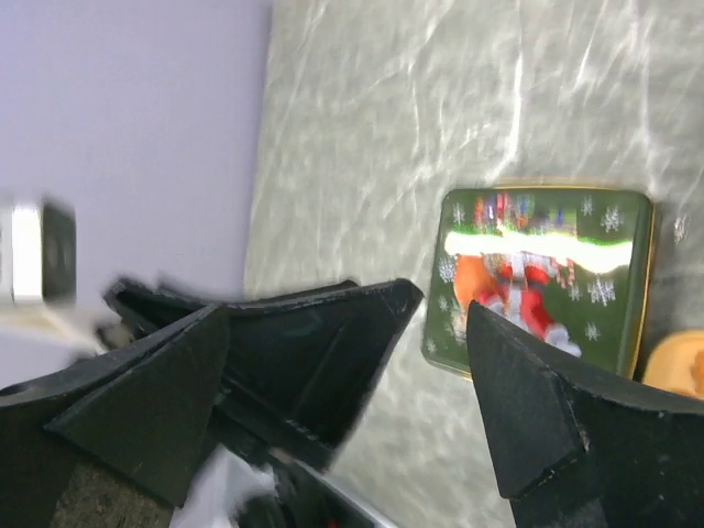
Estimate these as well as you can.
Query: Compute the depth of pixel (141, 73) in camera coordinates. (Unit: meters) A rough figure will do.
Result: 0.63 m
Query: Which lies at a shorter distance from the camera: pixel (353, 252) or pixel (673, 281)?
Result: pixel (673, 281)
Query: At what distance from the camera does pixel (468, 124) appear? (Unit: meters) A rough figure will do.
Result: 0.47 m
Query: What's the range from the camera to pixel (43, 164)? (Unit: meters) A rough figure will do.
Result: 0.56 m
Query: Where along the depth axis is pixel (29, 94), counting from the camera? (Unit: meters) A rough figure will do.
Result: 0.54 m
